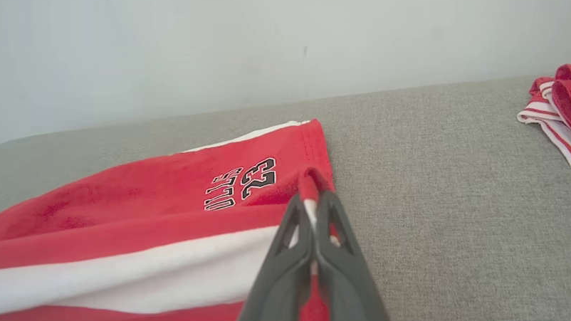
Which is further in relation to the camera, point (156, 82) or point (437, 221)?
point (156, 82)

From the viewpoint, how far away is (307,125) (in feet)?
1.069

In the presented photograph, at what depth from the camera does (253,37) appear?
0.531 meters

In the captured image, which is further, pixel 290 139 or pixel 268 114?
pixel 268 114

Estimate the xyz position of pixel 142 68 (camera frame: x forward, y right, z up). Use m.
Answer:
(0.609, -0.230, 0.147)

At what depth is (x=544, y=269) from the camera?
17.1 cm

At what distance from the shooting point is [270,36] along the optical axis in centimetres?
52.5

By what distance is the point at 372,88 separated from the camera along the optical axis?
53.3cm

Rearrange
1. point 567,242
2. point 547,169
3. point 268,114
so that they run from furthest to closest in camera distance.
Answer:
1. point 268,114
2. point 547,169
3. point 567,242

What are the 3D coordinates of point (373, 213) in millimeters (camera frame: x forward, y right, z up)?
(235, 60, -37)

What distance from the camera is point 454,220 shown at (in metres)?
0.211

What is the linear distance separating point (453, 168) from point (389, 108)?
0.379 feet

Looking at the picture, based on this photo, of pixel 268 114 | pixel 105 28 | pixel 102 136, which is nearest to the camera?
pixel 268 114

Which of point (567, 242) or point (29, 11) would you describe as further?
point (29, 11)

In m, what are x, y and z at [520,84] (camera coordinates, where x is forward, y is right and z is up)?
(0.326, 0.230, 0.076)

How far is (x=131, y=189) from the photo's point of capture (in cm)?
31.0

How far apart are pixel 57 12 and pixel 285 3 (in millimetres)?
355

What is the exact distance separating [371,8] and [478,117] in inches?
9.61

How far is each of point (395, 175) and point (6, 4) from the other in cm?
65.9

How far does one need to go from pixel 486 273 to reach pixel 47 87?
0.755 meters

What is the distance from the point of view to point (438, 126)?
0.966 ft

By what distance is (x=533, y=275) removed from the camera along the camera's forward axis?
170 mm
